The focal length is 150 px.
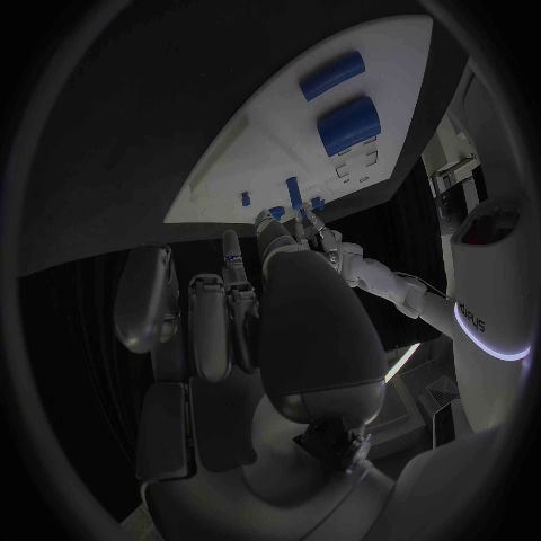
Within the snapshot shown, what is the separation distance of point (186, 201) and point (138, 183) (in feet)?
0.25

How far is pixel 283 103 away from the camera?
4.02 inches

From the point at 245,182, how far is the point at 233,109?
82 mm

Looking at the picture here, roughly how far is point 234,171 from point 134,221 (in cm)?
19.2

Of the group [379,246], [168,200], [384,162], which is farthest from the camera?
[379,246]

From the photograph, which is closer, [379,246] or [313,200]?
[313,200]

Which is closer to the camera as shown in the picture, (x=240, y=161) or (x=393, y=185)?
(x=240, y=161)

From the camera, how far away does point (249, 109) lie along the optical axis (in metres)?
0.10

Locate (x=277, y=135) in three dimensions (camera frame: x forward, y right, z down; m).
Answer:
(0.140, 0.012, -0.116)

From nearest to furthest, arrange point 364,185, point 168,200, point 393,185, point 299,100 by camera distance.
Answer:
point 299,100, point 168,200, point 364,185, point 393,185

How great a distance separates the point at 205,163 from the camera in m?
0.14

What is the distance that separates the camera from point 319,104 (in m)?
0.11

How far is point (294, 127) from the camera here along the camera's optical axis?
13.3cm

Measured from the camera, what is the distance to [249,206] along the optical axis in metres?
0.30

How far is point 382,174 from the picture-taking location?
0.27 m

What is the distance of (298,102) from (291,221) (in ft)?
1.52

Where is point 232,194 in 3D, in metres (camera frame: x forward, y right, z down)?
(0.205, -0.049, -0.086)

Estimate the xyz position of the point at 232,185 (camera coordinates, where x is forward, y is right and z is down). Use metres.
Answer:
(0.182, -0.044, -0.087)

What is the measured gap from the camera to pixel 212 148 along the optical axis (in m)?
0.13

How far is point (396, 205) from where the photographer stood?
1112 mm

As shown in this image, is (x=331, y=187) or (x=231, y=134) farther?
(x=331, y=187)

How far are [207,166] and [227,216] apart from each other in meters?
0.18

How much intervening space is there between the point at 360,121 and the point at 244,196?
0.540 feet
